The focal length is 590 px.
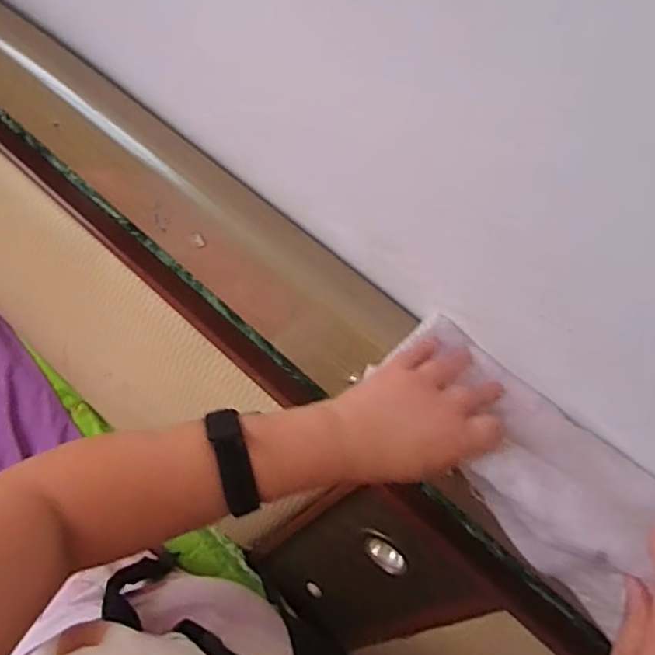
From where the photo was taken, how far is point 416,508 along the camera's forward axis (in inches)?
26.43

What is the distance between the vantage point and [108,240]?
674 millimetres

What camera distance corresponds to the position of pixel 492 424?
17.99 inches

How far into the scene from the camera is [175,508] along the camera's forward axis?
1.244 feet

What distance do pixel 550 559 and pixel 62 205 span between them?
0.614m

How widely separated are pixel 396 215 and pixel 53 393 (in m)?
0.613

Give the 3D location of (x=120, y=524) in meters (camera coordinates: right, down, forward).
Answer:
(-0.130, 0.120, 0.366)

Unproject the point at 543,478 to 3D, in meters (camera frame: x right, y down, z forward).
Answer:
(0.146, 0.101, 0.463)

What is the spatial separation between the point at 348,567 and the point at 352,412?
431 millimetres

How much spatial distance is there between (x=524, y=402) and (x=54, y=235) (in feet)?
1.877

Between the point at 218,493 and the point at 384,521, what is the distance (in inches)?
14.10

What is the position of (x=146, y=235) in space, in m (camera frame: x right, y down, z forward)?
(-0.204, -0.104, 0.629)

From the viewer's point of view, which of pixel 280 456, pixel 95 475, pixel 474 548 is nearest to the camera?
pixel 95 475

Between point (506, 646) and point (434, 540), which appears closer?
point (434, 540)

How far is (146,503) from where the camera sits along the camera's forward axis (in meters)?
0.372

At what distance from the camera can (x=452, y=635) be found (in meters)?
0.892

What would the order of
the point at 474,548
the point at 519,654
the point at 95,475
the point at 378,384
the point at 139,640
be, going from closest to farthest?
the point at 139,640
the point at 95,475
the point at 378,384
the point at 474,548
the point at 519,654

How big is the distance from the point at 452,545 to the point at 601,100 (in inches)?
19.04

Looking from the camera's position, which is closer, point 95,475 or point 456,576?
point 95,475

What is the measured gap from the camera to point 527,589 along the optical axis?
62.7 centimetres

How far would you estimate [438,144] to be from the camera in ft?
2.418

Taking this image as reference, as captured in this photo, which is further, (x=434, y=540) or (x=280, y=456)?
(x=434, y=540)

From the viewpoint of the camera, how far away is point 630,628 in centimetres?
46.7
